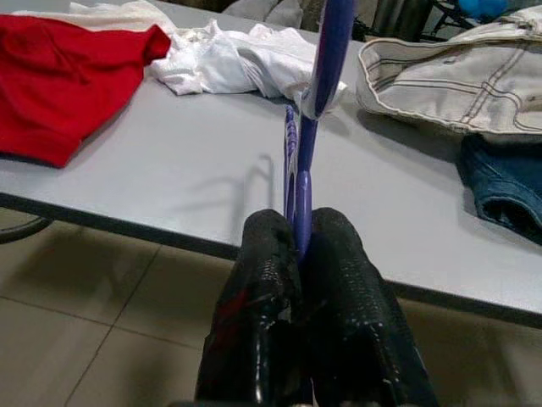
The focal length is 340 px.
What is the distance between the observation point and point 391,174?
328 millimetres

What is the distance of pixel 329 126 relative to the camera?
1.269 ft

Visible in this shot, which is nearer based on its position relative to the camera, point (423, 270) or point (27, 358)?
point (423, 270)

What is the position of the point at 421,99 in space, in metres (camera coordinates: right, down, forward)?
(0.183, -0.116, 0.402)

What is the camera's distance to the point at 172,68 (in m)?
0.404

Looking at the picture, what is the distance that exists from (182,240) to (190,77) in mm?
241

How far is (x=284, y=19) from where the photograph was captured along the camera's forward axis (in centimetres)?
145.8

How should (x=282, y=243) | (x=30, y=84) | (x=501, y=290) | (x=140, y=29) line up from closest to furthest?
(x=282, y=243), (x=501, y=290), (x=30, y=84), (x=140, y=29)

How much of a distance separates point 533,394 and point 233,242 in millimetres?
1119

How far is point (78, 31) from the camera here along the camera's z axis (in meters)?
0.396

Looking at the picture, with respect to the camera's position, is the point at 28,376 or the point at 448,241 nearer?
the point at 448,241

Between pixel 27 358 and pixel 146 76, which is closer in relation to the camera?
pixel 146 76

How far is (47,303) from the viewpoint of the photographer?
916 millimetres

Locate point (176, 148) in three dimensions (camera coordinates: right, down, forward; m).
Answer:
(-0.081, -0.044, 0.307)

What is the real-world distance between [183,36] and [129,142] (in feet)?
0.856

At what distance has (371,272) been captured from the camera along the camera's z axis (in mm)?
67

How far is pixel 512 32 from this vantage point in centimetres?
36.5

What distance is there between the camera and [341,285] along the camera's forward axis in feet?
0.206

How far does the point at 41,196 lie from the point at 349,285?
24.6cm

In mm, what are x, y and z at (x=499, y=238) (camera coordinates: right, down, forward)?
(189, 33, 274)

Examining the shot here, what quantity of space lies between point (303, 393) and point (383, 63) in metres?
0.441

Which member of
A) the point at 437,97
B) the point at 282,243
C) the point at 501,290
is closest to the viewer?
the point at 282,243

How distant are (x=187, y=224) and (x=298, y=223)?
169 mm
